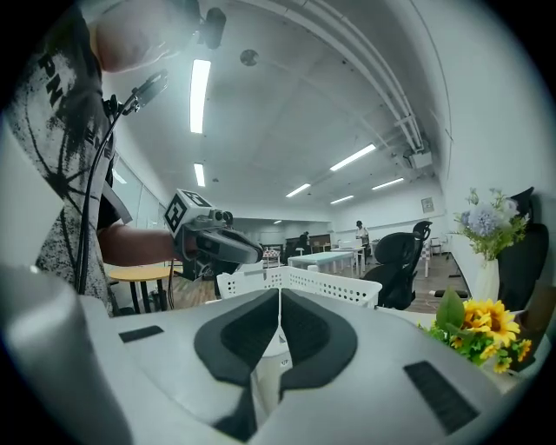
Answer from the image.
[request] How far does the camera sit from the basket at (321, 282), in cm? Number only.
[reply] 33.6
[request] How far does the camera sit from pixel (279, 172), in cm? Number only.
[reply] 480.4
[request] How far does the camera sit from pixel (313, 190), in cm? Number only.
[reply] 613.4
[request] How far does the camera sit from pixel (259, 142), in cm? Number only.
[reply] 323.4
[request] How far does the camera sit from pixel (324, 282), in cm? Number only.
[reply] 32.9
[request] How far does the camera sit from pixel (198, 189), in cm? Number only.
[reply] 490.7
